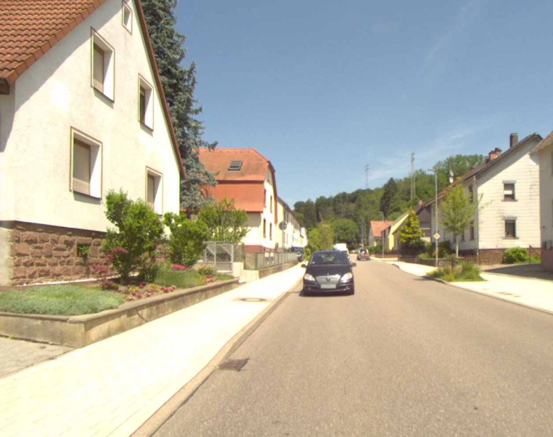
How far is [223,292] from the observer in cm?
1318

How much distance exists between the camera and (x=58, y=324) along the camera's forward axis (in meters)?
6.09

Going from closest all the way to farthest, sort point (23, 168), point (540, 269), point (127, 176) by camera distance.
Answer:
point (23, 168), point (127, 176), point (540, 269)

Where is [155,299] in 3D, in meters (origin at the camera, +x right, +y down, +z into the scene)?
(-2.67, 1.87, 9.42)

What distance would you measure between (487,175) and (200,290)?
2802 centimetres

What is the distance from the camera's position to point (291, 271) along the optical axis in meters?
29.6

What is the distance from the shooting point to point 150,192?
1467cm

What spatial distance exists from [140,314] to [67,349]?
6.02 feet

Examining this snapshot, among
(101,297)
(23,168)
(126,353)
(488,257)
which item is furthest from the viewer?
(488,257)

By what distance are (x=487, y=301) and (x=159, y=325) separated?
9.13 m

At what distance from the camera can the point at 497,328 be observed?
7.54 metres

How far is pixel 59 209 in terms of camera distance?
31.6 ft

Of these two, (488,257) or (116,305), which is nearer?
(116,305)

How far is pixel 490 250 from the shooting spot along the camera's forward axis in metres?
30.6

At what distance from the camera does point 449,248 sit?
36.2m

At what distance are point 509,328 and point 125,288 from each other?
9.00 m

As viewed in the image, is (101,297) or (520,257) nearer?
(101,297)

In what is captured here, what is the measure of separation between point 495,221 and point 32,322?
1278 inches

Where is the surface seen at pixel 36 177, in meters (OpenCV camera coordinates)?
(-4.78, -0.77, 9.00)

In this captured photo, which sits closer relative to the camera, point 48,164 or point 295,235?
point 48,164

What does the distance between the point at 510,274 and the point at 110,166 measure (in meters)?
19.6

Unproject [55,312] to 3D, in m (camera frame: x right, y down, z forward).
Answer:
(-3.34, 1.48, 6.56)

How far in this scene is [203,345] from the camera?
6.77 meters
